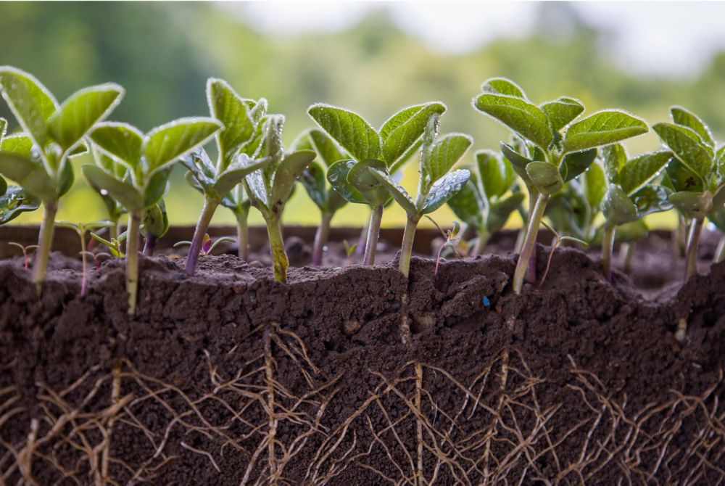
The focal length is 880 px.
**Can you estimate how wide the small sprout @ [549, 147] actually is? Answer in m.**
0.079 m

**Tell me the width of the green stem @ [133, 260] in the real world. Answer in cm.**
0.5 cm

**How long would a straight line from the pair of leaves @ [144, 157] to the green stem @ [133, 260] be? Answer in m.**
0.043 m

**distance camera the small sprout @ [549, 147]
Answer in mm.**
404 mm

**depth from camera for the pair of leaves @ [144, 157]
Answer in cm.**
36.5 cm

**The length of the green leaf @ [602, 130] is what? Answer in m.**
0.037 m

